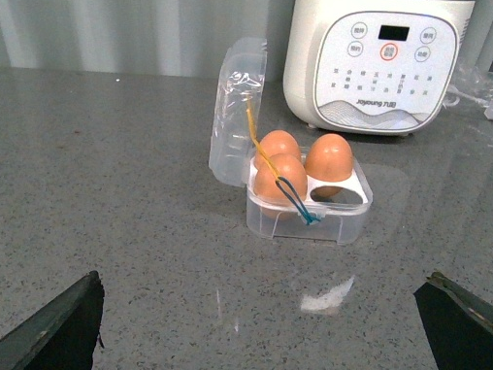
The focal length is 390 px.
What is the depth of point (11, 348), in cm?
7.1
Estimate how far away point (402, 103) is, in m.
0.453
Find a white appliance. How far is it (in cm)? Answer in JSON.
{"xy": [377, 31], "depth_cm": 41.8}
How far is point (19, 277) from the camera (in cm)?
26.8
